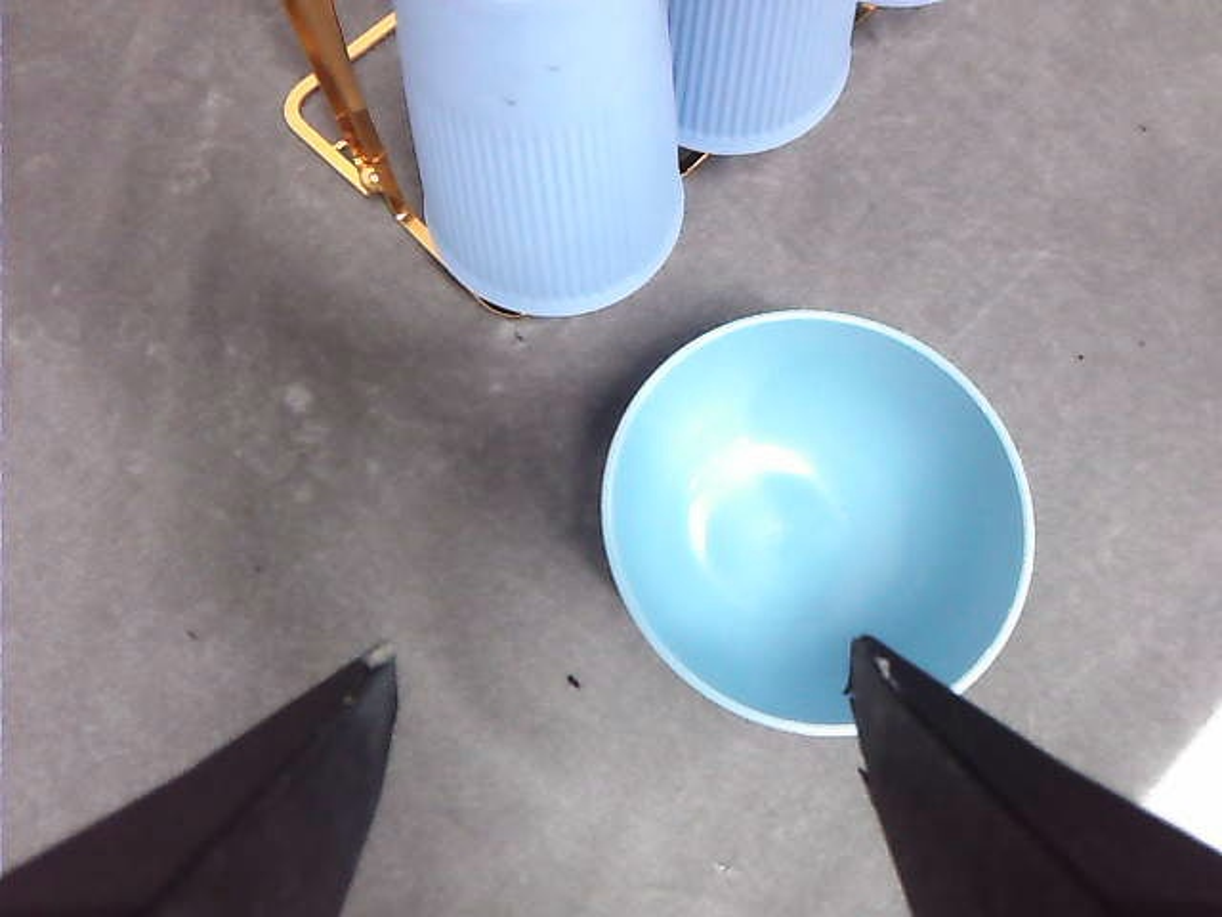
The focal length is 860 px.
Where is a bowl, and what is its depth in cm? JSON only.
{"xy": [816, 486], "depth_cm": 30.3}
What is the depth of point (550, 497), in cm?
30.6
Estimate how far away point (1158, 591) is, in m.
0.30
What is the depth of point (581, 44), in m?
0.20
